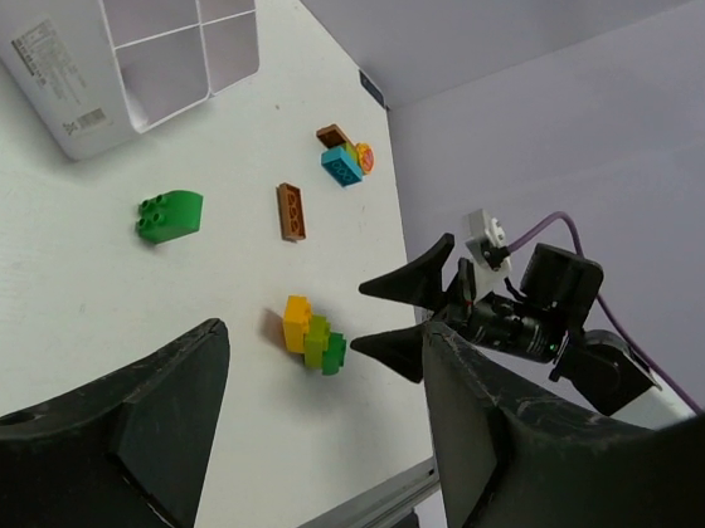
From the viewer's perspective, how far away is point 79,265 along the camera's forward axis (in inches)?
13.22

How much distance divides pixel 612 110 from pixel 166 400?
3.139ft

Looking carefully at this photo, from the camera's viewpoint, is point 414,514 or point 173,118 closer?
point 173,118

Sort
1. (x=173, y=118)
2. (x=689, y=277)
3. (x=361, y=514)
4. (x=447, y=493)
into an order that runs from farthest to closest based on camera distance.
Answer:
(x=689, y=277) → (x=361, y=514) → (x=173, y=118) → (x=447, y=493)

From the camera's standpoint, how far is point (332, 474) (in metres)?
0.562

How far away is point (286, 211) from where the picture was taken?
0.571 meters

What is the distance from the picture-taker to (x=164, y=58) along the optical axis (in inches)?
14.78

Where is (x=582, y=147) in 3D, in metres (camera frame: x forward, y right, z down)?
(0.878, 0.404, -0.205)

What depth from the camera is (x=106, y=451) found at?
0.238 ft

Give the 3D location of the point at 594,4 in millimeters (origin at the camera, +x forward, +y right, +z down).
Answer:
(823, 398, -427)

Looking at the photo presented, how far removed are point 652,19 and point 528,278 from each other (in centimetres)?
65.2

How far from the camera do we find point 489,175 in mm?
948

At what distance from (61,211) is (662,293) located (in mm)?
828

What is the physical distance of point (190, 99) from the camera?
1.260ft

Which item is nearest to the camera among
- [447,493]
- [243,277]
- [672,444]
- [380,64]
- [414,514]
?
[672,444]

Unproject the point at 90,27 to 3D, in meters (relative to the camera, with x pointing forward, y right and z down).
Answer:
(0.281, -0.151, -0.136)

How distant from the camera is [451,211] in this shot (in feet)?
3.185

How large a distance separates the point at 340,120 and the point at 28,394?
2.007ft

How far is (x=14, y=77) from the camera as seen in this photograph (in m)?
0.319

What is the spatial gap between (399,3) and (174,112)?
0.532m

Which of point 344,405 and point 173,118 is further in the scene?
point 344,405

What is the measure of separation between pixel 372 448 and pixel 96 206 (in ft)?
1.538

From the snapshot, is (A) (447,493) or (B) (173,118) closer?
(A) (447,493)
